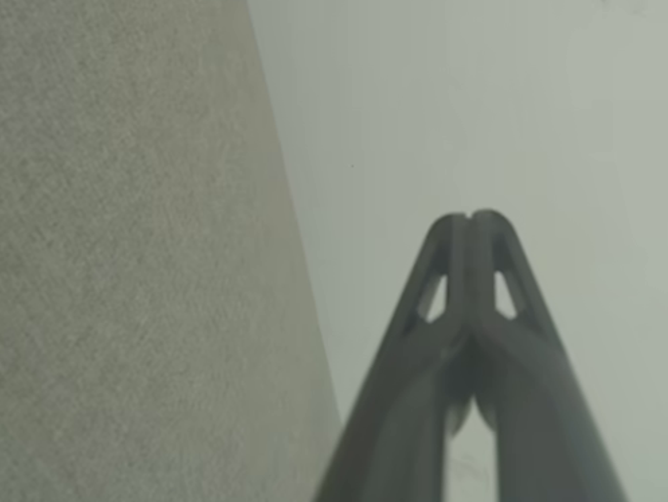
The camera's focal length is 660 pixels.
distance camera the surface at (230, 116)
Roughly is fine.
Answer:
That's 34 cm.
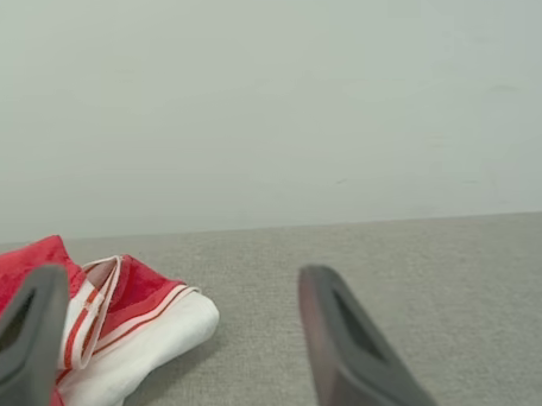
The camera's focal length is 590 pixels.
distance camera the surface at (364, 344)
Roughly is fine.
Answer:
That's 9 cm.
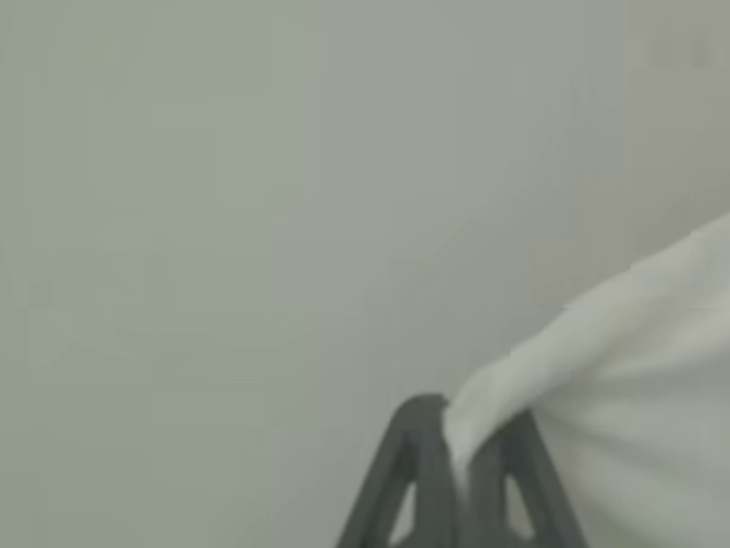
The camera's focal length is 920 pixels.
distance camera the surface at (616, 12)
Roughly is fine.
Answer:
That's 29 cm.
